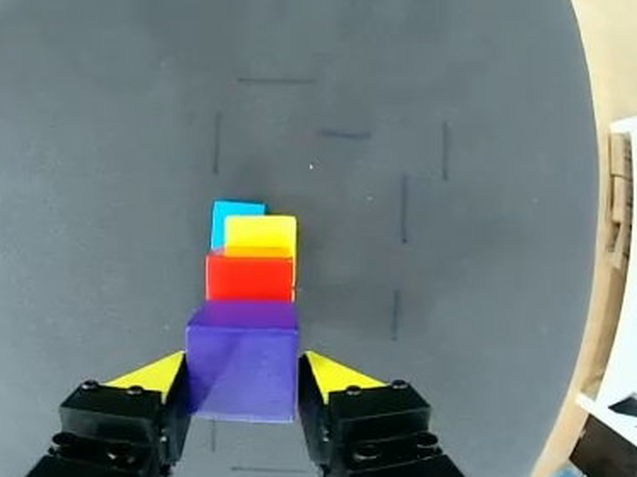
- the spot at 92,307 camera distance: 227 mm
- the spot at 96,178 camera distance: 221 mm
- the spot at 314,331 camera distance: 244 mm
